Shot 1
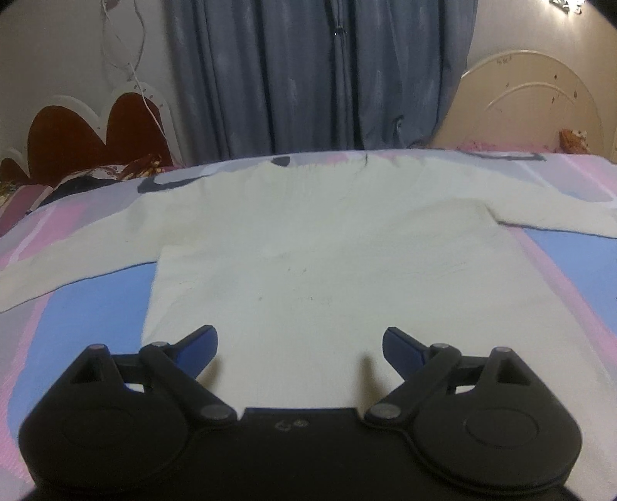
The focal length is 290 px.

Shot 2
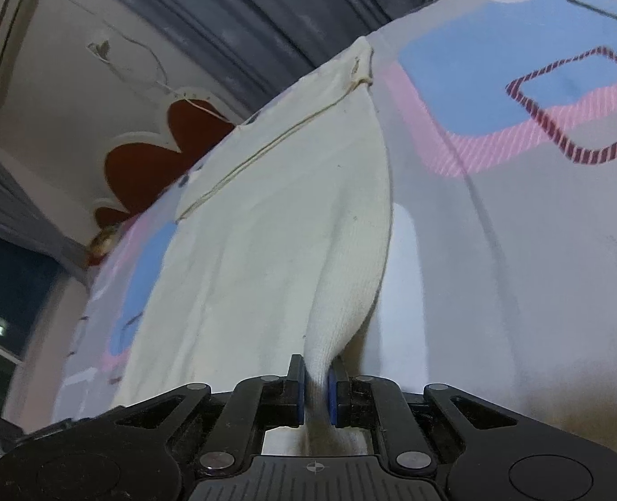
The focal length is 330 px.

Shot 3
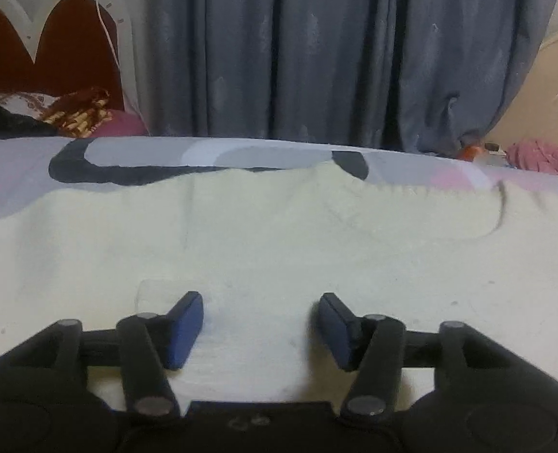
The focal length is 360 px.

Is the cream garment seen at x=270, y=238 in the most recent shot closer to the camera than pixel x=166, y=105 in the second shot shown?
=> yes
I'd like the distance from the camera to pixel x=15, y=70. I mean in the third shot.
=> 37.5 inches
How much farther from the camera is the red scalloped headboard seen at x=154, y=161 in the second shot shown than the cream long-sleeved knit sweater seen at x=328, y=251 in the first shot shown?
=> 59.2 inches
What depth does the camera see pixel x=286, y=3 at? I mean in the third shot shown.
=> 35.4 inches
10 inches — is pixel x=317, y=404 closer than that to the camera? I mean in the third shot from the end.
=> yes
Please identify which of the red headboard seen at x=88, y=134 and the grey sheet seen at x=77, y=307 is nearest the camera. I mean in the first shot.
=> the grey sheet
